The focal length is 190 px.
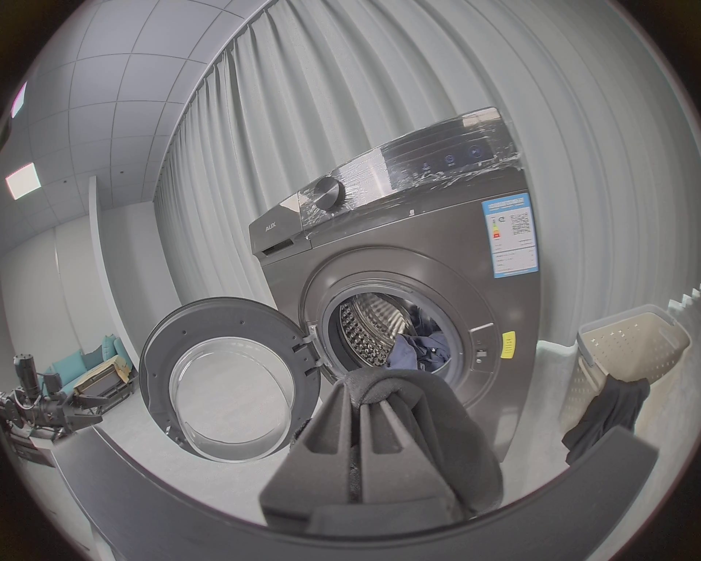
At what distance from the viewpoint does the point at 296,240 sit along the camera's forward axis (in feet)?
1.27

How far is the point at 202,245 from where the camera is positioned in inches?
65.94

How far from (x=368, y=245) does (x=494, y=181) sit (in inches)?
8.40

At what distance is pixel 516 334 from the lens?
0.23m

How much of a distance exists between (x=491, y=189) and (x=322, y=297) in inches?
14.61

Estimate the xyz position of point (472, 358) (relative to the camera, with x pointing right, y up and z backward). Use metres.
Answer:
(0.220, -0.142, -0.293)

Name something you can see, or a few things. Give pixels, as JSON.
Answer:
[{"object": "dark cloth", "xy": [611, 413]}]

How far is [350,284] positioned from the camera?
1.213ft

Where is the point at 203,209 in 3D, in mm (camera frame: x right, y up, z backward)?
(-1430, 689, -1492)

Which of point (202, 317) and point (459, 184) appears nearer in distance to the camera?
point (459, 184)

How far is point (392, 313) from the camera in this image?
0.69m

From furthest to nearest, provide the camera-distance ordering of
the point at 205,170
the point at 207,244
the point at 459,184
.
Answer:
1. the point at 207,244
2. the point at 205,170
3. the point at 459,184

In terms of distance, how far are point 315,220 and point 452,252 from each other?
0.24 meters

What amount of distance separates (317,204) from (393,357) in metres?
0.47

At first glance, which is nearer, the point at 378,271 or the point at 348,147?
the point at 378,271

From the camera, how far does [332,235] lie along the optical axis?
1.122ft

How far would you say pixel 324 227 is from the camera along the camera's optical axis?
0.34 m

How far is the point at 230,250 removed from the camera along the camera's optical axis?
1.39 metres
